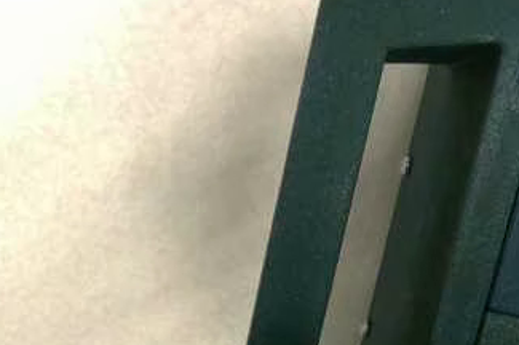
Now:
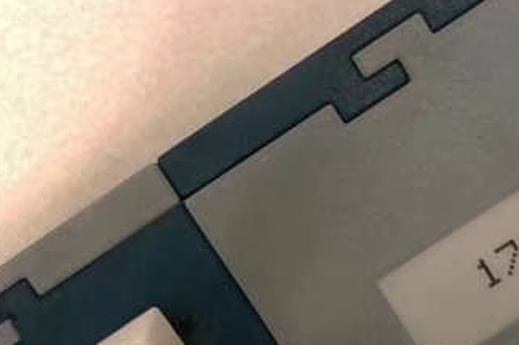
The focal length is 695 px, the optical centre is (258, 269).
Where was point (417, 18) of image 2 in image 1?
out of view
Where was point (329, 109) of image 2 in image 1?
out of view
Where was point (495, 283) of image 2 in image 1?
out of view
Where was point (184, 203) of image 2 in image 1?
out of view
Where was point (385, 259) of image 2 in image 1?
out of view
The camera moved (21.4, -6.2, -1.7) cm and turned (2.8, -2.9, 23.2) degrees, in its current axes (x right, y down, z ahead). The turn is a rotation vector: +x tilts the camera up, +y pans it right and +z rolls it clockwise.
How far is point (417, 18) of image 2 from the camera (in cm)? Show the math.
Match in image 1: out of view, so can't triangulate
Depth by eye ≈ 14.0 cm
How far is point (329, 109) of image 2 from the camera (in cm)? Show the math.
Match in image 1: out of view, so can't triangulate
Depth by eye ≈ 14.3 cm
